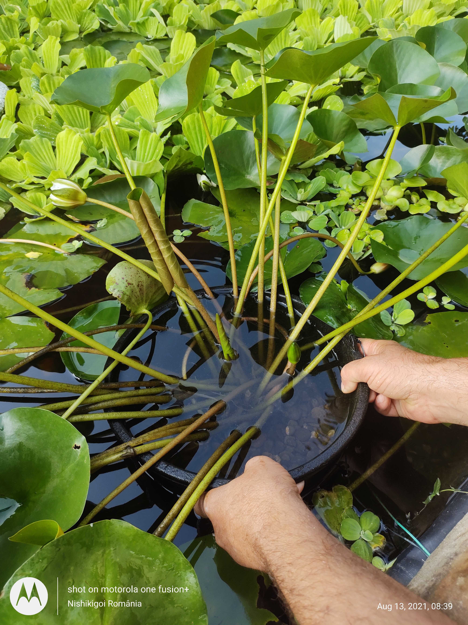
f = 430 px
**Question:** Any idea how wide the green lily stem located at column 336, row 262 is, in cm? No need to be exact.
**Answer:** About 1 centimeter, judging by the image.

